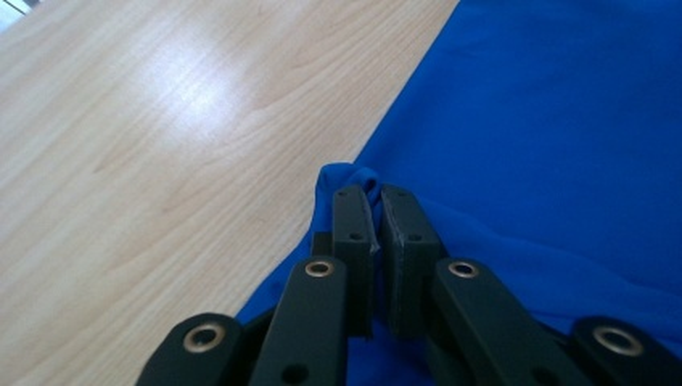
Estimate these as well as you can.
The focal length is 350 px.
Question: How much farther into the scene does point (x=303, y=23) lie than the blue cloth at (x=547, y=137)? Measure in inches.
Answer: 3.1 inches.

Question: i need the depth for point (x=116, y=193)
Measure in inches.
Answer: 6.6 inches.

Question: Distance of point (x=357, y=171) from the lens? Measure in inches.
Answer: 4.7 inches.

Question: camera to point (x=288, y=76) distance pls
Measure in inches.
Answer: 6.9 inches.

